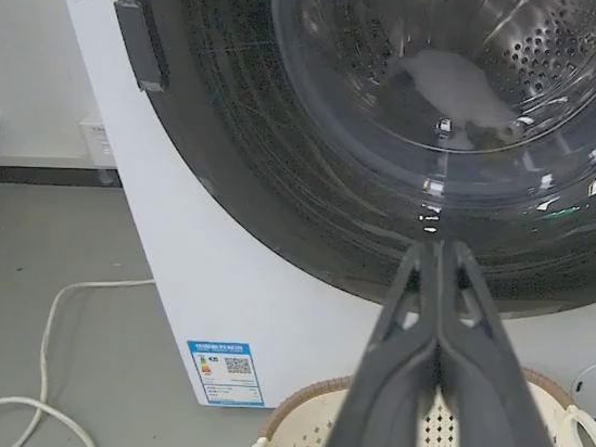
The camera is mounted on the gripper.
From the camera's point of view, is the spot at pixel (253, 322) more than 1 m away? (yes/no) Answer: No.
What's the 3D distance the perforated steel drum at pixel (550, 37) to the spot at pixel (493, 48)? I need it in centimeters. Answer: 4.7 cm.
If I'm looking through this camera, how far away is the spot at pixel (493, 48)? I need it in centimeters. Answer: 41.0 cm.
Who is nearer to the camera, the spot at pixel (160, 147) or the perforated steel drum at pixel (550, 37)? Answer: The perforated steel drum at pixel (550, 37).
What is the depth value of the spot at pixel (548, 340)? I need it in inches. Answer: 20.1 in.
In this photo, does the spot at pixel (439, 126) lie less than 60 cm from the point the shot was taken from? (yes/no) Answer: Yes.
